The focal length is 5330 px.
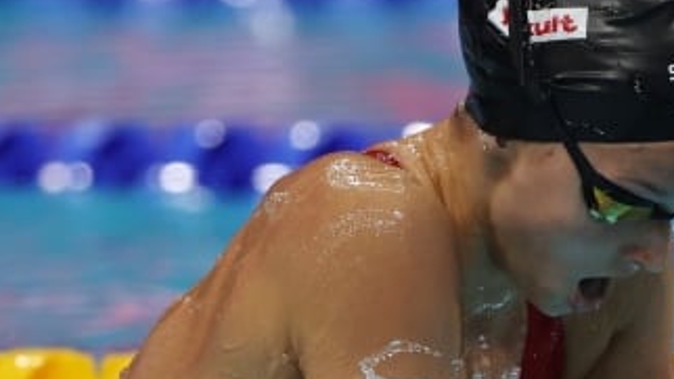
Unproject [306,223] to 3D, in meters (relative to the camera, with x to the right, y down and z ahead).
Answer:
(-0.04, 0.04, 6.52)

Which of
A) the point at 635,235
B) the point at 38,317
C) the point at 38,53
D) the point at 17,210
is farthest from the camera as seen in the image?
the point at 38,53

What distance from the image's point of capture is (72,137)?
52.7 ft

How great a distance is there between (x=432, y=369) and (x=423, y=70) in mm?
12166

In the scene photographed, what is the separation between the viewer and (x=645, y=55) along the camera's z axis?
6418mm

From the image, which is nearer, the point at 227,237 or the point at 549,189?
the point at 549,189

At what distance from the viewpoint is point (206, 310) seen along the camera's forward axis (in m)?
6.85

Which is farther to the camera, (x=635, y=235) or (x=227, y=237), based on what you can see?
(x=227, y=237)

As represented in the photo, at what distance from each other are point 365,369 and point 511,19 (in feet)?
1.53

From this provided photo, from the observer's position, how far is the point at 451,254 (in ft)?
21.5

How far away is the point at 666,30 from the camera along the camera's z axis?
6.50m

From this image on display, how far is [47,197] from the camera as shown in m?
15.8

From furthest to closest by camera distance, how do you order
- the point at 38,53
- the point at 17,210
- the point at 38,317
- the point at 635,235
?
1. the point at 38,53
2. the point at 17,210
3. the point at 38,317
4. the point at 635,235

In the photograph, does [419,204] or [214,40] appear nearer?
[419,204]

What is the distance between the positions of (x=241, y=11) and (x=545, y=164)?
15185 millimetres

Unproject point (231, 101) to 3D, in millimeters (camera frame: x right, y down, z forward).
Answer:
(-352, -293, 17793)

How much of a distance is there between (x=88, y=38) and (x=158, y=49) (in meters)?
0.63

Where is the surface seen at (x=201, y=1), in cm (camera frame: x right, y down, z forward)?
(-55, -77, 2197)

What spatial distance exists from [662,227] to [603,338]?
0.83 meters

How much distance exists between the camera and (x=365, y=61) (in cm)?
1916

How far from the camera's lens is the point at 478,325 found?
7.05m

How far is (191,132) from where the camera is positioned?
52.4 ft

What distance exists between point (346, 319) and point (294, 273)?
0.10 meters
